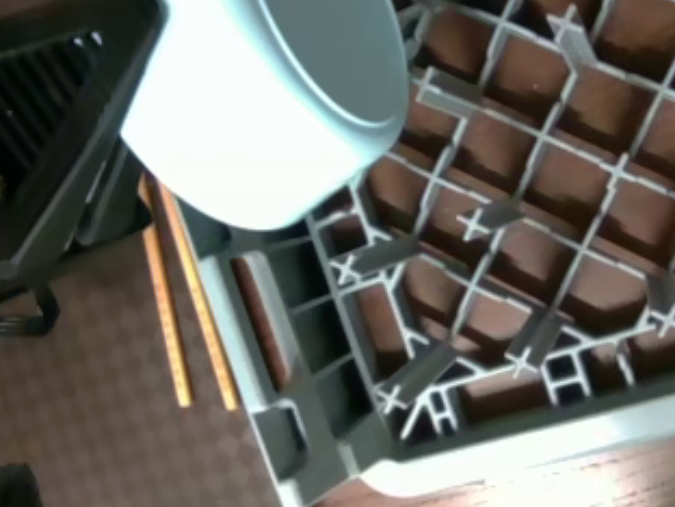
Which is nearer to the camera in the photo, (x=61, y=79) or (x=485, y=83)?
(x=61, y=79)

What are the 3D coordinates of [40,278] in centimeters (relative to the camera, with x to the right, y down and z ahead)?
(-8.1, 0.7, 20.4)

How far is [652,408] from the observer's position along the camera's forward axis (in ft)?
0.27

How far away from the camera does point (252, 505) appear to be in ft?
1.35

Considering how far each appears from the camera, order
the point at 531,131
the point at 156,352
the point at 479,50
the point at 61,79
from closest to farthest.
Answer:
1. the point at 61,79
2. the point at 531,131
3. the point at 479,50
4. the point at 156,352

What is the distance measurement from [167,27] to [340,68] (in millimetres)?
57

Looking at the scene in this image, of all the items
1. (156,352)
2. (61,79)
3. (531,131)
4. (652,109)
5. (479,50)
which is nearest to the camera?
(61,79)

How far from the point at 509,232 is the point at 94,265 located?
0.817ft

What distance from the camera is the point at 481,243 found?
0.34 meters

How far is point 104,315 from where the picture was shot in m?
0.44

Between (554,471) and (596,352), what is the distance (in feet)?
0.22

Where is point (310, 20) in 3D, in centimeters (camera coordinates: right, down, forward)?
(-0.7, -7.0, 21.3)

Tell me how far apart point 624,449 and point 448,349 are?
9.8 cm

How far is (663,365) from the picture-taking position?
1.002 ft

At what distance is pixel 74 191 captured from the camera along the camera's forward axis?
193mm

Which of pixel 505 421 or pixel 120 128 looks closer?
pixel 120 128

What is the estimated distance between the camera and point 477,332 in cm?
34.3

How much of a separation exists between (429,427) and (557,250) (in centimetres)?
11.0

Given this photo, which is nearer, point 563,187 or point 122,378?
point 563,187

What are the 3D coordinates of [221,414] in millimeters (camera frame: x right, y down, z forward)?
(-65, 93, 412)

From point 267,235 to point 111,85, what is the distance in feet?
0.50

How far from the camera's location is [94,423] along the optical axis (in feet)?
1.48

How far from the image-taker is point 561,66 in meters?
0.31
